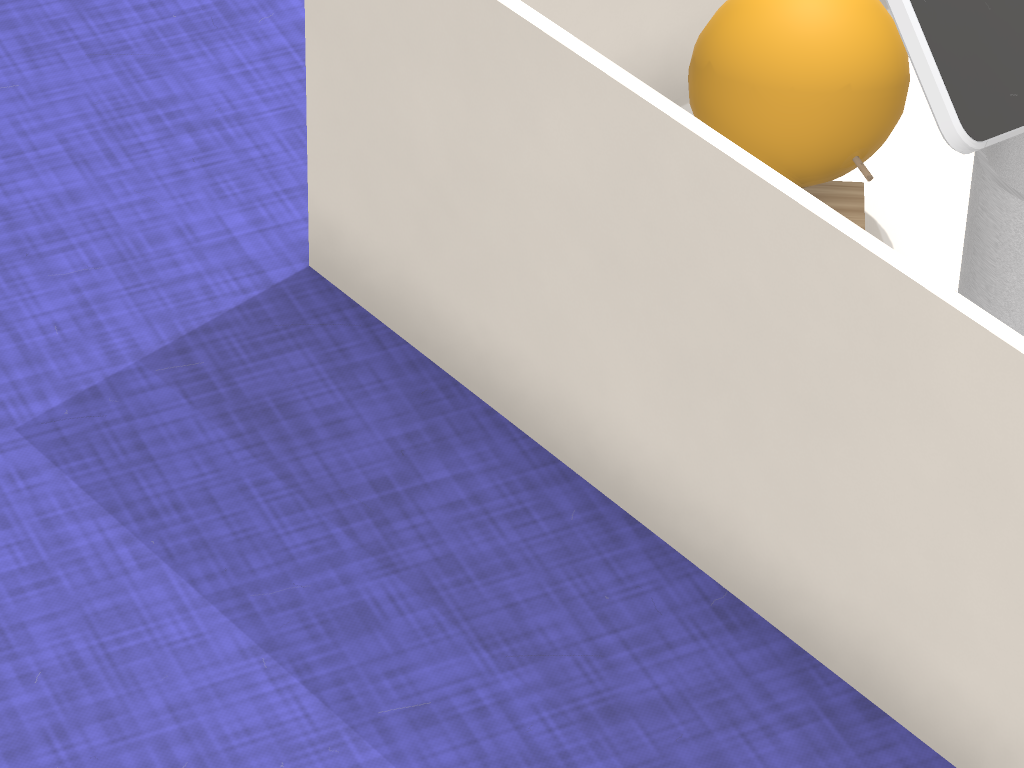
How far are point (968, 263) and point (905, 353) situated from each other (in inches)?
7.08

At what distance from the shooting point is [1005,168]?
1.294 metres

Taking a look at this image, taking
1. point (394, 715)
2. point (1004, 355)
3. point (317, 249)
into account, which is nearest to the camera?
point (1004, 355)

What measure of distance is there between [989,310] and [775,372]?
0.138 metres

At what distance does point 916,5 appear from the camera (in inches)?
46.61

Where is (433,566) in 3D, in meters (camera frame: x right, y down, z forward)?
(-0.026, 0.061, 1.239)

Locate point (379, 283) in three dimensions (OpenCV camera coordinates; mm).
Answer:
(-48, -36, 1334)

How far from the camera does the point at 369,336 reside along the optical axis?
4.386 feet

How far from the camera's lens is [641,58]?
56.19 inches

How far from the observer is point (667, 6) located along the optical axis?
1422 mm

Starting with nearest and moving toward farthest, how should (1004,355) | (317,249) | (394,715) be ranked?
(1004,355) → (394,715) → (317,249)

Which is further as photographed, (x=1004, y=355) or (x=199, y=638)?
(x=199, y=638)

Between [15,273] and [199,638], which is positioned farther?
[15,273]

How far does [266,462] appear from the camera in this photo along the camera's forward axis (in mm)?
1280

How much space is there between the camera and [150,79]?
4.801ft

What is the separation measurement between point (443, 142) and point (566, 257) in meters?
0.066

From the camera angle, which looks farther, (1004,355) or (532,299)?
(532,299)

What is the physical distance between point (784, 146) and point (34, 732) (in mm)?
353

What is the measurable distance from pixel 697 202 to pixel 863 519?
0.112 m

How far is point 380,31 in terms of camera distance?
1.265m

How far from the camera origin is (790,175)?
133.9cm

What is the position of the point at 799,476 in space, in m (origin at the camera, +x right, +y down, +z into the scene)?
(0.092, 0.030, 1.174)

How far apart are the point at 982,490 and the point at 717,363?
118 millimetres
